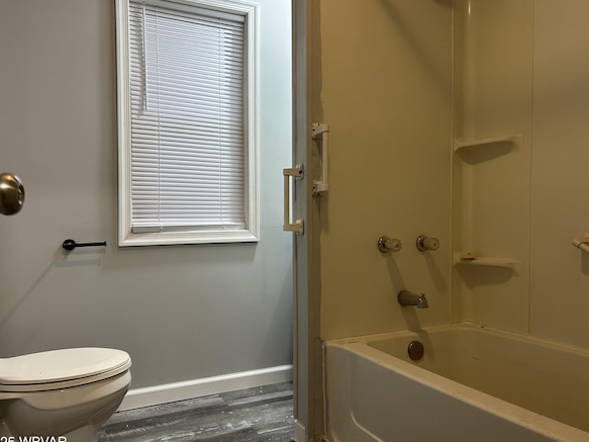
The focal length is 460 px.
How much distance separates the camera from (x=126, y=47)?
2430 millimetres

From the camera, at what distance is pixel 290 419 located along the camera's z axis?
2.30 metres

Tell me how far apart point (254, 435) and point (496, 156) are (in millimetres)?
1743

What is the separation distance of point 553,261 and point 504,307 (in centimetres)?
34

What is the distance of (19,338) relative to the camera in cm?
221

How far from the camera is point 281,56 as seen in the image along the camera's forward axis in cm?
285

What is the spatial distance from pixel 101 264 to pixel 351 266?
131 centimetres

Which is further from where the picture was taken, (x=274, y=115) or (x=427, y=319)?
(x=274, y=115)

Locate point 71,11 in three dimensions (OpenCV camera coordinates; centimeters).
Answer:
(-113, -105, 231)

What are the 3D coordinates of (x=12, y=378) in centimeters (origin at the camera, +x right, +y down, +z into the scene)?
(-91, 51, 148)

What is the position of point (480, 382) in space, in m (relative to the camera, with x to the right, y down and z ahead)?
(0.85, 0.74, 2.08)

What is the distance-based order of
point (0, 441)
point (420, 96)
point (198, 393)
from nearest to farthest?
1. point (0, 441)
2. point (420, 96)
3. point (198, 393)

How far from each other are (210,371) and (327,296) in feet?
3.53

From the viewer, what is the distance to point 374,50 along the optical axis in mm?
2085

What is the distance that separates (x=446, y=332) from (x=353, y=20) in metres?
1.51

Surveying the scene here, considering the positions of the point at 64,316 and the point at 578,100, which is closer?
the point at 578,100

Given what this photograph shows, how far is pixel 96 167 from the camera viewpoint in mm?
2385

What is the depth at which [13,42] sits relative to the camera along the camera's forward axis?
219 centimetres

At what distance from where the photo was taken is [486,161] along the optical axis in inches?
87.1

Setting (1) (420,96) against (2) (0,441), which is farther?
(1) (420,96)

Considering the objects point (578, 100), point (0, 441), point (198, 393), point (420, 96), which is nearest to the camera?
point (0, 441)

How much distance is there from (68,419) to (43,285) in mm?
944

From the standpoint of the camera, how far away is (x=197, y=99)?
8.75 ft
